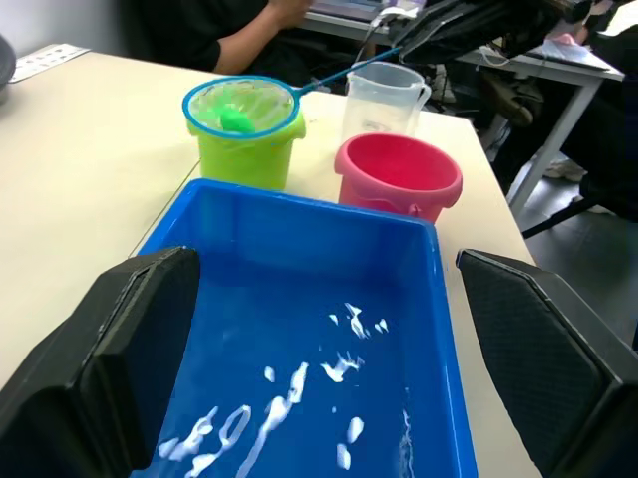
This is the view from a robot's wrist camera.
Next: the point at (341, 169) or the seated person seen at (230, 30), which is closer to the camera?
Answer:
The point at (341, 169) is in front.
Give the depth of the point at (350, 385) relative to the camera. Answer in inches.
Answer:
It's roughly 10 inches from the lens.
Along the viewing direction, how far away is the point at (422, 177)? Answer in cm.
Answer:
Estimated at 41 centimetres.
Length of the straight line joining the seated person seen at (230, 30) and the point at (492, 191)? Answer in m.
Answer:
That's roughly 0.72 metres.
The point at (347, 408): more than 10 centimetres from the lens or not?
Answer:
Yes.
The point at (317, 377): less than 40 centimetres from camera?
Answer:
Yes.
